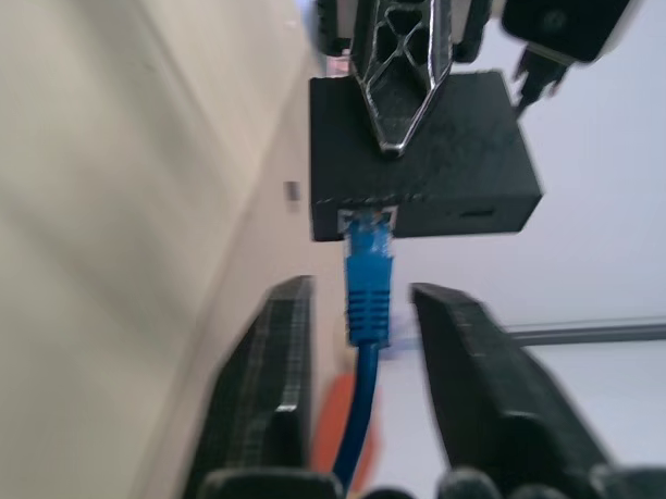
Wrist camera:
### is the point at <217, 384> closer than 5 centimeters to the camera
nope

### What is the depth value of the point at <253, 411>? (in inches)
approximately 2.4 inches

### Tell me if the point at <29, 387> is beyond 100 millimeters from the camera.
yep

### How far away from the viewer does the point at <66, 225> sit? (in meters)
approximately 0.206 meters

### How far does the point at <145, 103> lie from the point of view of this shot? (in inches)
approximately 10.8 inches

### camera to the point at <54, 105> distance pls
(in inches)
approximately 8.1 inches

